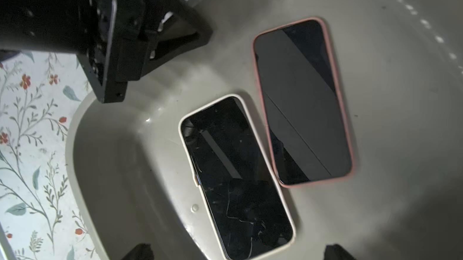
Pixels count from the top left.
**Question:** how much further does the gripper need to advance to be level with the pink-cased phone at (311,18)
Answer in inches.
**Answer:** 6.5in.

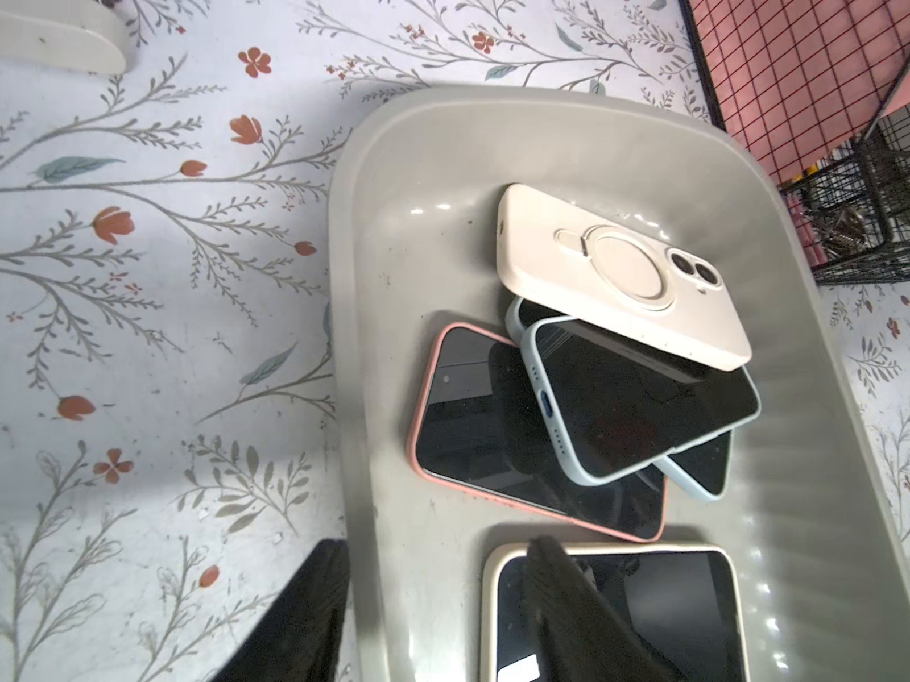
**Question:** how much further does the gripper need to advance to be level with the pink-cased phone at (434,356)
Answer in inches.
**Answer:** 4.0in.

